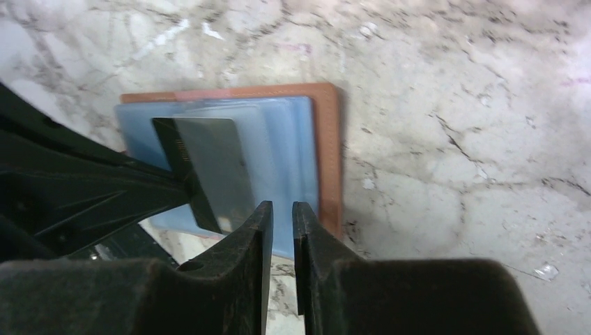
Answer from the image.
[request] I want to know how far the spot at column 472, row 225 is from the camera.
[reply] 13.5 centimeters
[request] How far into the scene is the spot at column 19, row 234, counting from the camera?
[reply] 15.2 centimeters
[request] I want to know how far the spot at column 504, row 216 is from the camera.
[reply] 12.9 centimeters
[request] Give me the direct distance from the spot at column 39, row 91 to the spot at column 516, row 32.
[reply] 38.9 centimeters
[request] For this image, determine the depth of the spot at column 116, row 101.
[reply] 24.1 centimeters
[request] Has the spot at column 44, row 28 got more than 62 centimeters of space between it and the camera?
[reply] No
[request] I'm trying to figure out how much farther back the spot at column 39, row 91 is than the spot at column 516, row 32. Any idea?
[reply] 18.4 centimeters
